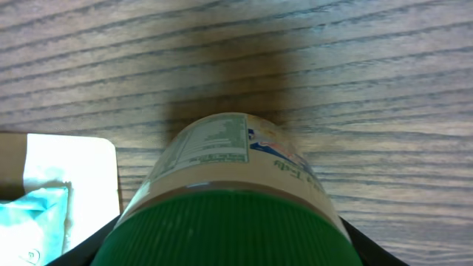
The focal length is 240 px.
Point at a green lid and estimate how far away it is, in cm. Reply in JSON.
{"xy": [217, 227], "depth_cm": 5.1}
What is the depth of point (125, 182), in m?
0.128
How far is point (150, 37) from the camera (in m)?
0.101
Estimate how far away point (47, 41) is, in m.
0.105
